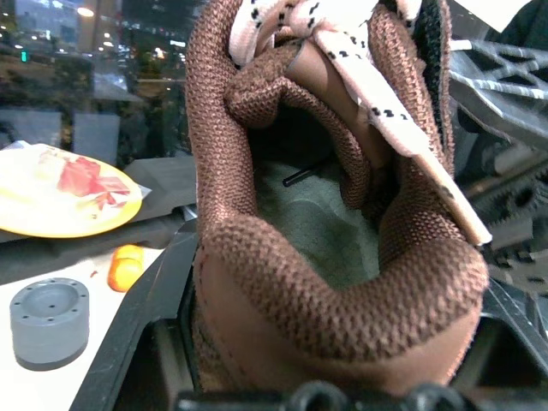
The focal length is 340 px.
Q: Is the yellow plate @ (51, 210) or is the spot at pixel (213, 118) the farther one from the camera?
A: the yellow plate @ (51, 210)
